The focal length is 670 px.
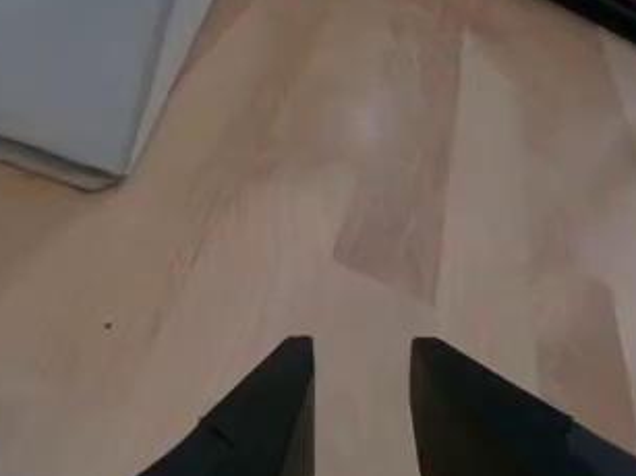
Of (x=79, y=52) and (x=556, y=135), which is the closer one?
(x=79, y=52)

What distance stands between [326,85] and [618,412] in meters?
0.198

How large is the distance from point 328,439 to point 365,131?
170 millimetres

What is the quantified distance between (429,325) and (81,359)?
4.80 inches

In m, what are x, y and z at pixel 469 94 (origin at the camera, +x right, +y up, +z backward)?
(0.089, 0.085, -0.399)

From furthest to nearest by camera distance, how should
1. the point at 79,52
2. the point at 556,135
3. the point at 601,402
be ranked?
the point at 556,135, the point at 601,402, the point at 79,52

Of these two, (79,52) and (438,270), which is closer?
(79,52)

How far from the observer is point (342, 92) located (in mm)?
339

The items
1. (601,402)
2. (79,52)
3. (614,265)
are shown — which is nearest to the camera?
(79,52)

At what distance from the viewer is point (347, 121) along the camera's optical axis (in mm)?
321

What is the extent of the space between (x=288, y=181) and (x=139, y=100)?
0.267ft

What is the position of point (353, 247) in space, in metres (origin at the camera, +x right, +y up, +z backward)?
(0.013, -0.004, -0.257)

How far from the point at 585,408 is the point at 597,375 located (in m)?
0.021

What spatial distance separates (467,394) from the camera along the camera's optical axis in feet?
0.273

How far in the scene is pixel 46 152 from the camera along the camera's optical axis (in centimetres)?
21.5

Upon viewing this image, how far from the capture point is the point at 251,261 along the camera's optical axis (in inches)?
9.04

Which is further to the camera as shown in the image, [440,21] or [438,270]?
[440,21]

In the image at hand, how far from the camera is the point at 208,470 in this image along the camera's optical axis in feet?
0.208

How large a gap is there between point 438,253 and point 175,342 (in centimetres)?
12.4

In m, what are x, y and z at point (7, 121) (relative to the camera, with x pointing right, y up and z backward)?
(-0.096, 0.036, -0.206)

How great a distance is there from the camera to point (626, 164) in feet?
1.374

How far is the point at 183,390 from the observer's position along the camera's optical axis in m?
0.184

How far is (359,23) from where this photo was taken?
409 mm
